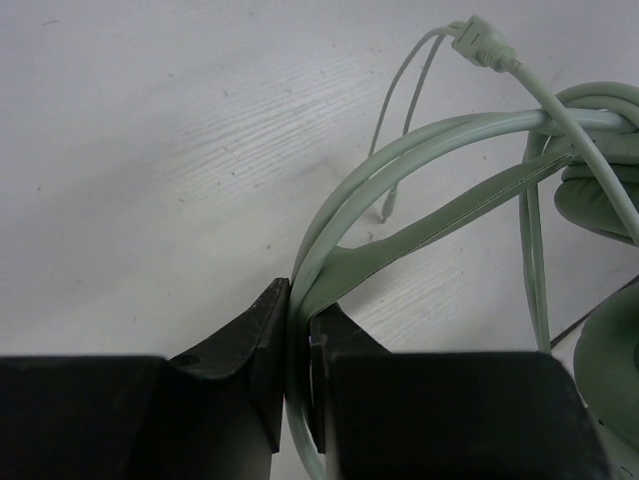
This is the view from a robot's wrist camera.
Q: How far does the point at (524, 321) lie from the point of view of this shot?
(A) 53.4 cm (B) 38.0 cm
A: B
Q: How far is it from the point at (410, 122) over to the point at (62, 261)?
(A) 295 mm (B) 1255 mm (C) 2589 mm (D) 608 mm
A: A
